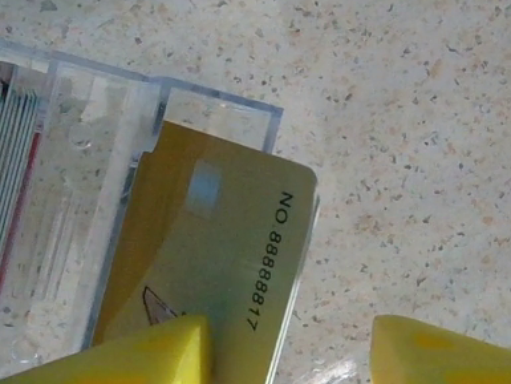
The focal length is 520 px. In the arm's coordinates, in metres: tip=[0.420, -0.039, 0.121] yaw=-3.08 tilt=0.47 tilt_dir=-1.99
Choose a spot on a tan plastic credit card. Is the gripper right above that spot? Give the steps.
Tan plastic credit card: at (220, 214)
Spot straight below the gripper: (291, 340)
Offset right in the picture ~ -0.011 m
Offset up in the picture ~ 0.022 m
Picture right, in the arm's axes = (cos(yaw), sin(yaw)) = (cos(-3.08), sin(-3.08)) = (-0.998, -0.062)
Picture up, in the arm's axes = (-sin(yaw), cos(yaw)) = (0.062, -0.998)
Move = offset right * picture right + offset up * picture up = -0.011 * (-0.998, -0.062) + 0.022 * (0.062, -0.998) = (0.012, -0.021) m
New position = tip + move = (0.420, -0.039) + (0.012, -0.021) = (0.432, -0.060) m
Distance to move = sqrt(0.012**2 + (-0.021)**2) = 0.024 m
Lined up (within 0.02 m)? 0.024 >= 0.02, so no
